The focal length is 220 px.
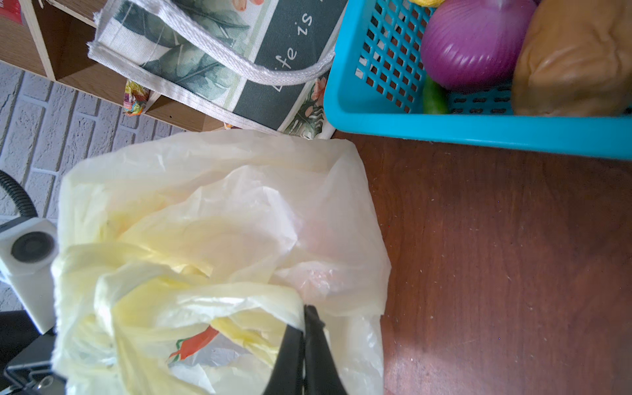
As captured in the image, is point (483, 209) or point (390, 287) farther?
point (390, 287)

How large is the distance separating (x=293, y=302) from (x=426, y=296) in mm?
171

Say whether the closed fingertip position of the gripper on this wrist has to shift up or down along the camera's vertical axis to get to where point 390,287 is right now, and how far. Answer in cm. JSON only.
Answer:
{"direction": "down", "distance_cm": 3.9}

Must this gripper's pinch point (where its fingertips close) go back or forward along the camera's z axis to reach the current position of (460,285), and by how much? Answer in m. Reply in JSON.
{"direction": "forward", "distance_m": 0.090}

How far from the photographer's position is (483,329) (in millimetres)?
170

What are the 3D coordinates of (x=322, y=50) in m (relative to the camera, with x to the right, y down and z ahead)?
(0.020, -0.139, 0.232)

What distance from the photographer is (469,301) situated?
17.9cm

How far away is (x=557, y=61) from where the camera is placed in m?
0.12

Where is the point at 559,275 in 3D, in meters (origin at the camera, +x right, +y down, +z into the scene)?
(0.172, 0.052, 0.149)

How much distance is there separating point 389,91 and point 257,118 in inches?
5.49

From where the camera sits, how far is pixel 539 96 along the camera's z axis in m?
0.13

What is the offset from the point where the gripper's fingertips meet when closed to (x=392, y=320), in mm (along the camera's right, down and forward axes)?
(88, 67, 122)

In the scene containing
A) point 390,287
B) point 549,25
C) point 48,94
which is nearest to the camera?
point 549,25

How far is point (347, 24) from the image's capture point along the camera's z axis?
0.601 feet

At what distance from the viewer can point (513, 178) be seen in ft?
0.57

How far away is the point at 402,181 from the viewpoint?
0.766 ft

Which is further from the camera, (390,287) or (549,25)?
(390,287)

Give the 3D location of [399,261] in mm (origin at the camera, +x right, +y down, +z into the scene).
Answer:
(97, 64, 221)

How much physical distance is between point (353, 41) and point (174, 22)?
13.0 cm

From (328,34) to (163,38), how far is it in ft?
0.49

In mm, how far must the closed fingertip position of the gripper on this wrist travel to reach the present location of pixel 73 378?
108

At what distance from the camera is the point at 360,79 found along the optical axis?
0.19m

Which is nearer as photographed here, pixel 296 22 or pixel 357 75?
pixel 357 75

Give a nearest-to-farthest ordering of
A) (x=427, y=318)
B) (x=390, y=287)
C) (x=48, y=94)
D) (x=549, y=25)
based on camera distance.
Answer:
(x=549, y=25), (x=427, y=318), (x=390, y=287), (x=48, y=94)

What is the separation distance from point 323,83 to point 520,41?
167mm

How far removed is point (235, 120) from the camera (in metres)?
0.24

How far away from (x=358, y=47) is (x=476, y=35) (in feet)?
0.26
